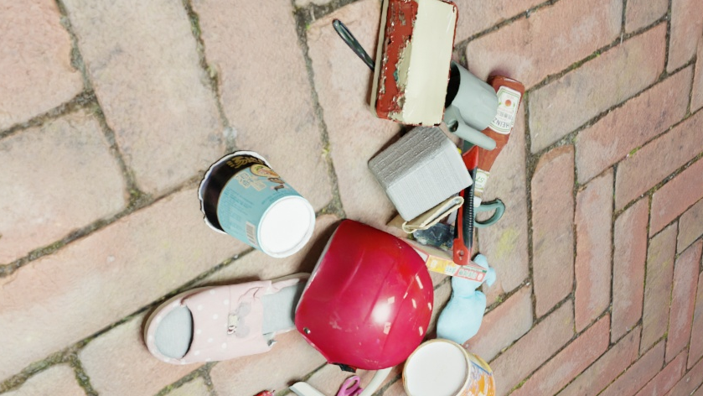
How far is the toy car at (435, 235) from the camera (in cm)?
124.4
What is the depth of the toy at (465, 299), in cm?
137.0
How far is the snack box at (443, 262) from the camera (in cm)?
124.9
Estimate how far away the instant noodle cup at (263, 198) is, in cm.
93.6
